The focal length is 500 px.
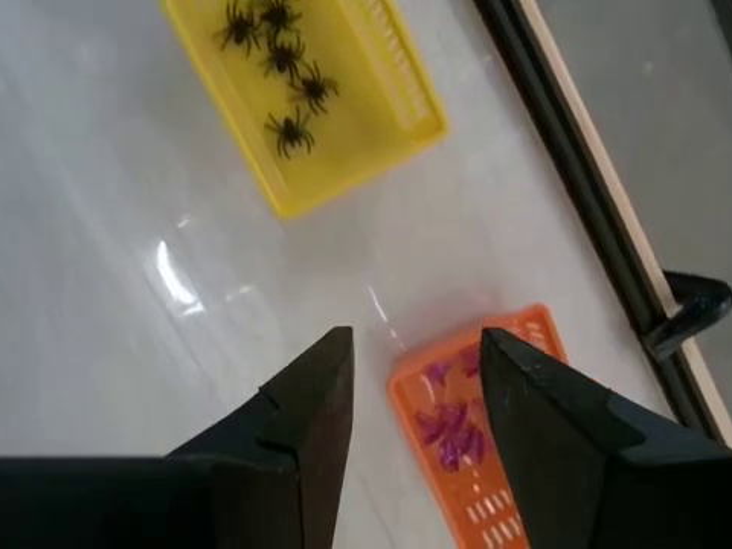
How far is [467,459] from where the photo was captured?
1.207 ft

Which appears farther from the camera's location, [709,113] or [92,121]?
[709,113]

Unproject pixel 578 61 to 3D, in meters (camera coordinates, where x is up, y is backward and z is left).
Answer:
(0.537, -1.226, -0.538)

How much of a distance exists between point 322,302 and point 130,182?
0.469ft

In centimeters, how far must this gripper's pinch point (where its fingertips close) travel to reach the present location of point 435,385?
25.8

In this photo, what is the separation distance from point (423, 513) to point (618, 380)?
0.184 metres

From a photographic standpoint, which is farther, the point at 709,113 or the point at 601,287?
the point at 709,113

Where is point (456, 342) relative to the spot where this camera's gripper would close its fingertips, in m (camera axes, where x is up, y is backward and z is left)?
(-0.027, -0.217, -0.046)

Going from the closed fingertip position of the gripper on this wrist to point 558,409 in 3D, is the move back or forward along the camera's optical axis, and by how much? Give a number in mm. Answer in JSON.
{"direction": "back", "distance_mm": 37}

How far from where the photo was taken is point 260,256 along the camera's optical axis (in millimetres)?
331

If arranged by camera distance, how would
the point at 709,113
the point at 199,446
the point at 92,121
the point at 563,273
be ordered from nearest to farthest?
the point at 199,446, the point at 92,121, the point at 563,273, the point at 709,113

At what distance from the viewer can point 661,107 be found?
1.281 meters

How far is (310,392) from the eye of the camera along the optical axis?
0.246ft

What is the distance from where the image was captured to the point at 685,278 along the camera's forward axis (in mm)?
394

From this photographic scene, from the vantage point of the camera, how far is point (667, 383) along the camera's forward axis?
0.381 meters

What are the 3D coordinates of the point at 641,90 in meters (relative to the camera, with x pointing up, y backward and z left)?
(0.482, -1.266, -0.723)

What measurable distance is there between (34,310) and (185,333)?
3.55 inches

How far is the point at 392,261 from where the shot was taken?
346 mm

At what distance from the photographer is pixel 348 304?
344mm

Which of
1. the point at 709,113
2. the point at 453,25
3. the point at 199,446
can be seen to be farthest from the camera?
the point at 709,113

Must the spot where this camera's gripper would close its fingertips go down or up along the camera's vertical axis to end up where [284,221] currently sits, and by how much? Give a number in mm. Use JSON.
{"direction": "up", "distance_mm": 53}

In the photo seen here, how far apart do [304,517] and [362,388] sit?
0.294 meters

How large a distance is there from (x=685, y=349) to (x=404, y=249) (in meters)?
0.233

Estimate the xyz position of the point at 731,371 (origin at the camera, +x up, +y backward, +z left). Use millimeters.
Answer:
(-281, -1388, -1058)

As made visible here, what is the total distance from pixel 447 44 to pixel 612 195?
0.519 ft

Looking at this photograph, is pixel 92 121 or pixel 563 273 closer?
pixel 92 121

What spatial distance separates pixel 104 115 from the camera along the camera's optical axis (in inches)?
12.12
